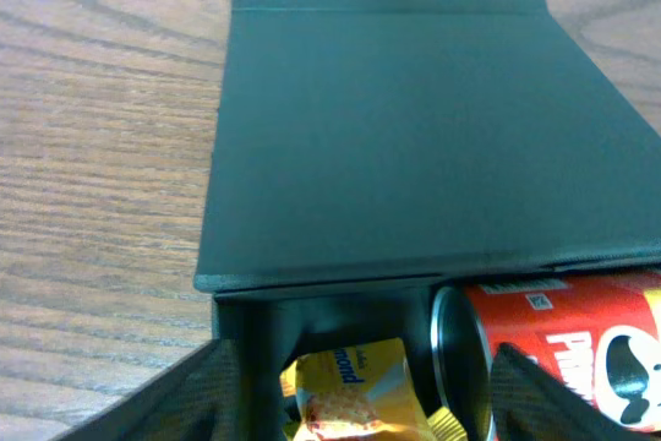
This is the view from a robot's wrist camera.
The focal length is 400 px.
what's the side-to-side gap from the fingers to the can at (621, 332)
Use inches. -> 3.9 inches to the right
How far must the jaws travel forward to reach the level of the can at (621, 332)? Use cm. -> 4.4 centimeters
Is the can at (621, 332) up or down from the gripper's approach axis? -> down
